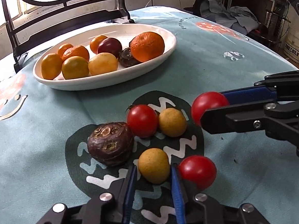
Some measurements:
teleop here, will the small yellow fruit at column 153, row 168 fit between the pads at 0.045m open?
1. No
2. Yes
2

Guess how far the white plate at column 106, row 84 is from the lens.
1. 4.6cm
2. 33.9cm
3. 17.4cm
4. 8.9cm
3

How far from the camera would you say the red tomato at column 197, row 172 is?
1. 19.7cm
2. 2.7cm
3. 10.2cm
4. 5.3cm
3

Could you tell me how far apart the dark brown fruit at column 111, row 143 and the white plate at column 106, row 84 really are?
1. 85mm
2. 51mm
1

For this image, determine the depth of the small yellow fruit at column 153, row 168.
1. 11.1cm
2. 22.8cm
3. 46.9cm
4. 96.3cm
1

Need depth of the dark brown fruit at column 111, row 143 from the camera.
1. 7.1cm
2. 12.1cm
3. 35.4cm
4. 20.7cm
2

